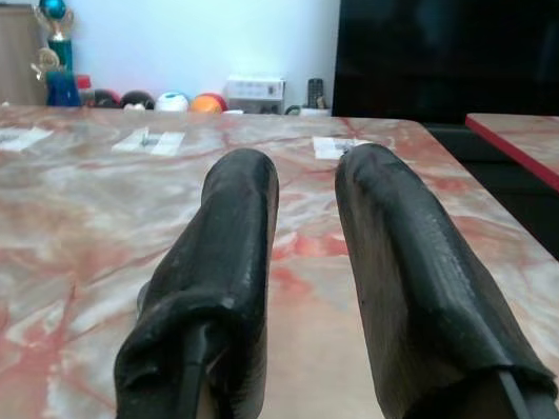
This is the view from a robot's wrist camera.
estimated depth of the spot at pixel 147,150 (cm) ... 65.5
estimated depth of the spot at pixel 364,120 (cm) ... 87.2
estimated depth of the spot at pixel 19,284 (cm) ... 34.0
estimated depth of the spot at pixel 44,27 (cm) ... 130.1
